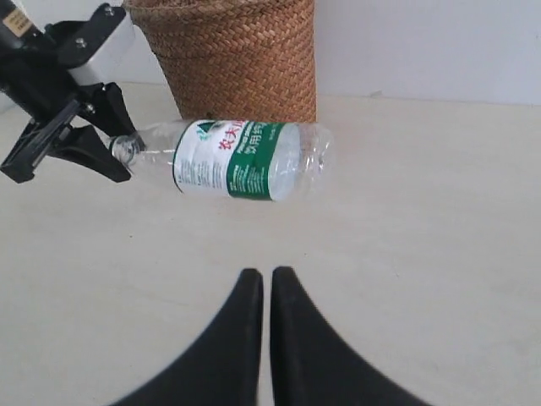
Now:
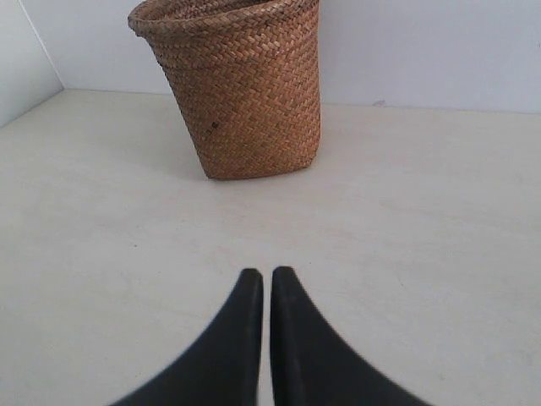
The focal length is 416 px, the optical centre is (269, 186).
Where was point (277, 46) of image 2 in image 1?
[273, 35]
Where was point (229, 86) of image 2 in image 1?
[224, 76]
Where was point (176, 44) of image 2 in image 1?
[170, 32]
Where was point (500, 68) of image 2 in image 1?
[496, 59]
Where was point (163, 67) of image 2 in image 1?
[157, 55]
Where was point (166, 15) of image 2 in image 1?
[160, 3]
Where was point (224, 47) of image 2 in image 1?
[219, 36]
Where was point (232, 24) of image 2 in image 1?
[226, 11]
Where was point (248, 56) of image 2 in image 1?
[243, 45]
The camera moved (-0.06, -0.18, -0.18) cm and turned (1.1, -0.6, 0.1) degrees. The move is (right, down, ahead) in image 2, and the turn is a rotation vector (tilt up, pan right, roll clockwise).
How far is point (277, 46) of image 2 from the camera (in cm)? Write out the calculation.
Same point in image 1: (273, 35)
Lens distortion: small
Without the rotation = (273, 35) rotated by (-1.1, 0.6, -0.1) degrees = (277, 44)
Shift in y = 44 - 46 = -2 px, too small to triangulate
Depth ≈ 47.7 cm
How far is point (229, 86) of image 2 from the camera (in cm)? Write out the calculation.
Same point in image 1: (224, 76)
Lens distortion: small
Without the rotation = (224, 76) rotated by (-1.1, 0.6, -0.1) degrees = (228, 85)
Shift in x = 228 - 229 = -1 px, too small to triangulate
Depth ≈ 50.2 cm
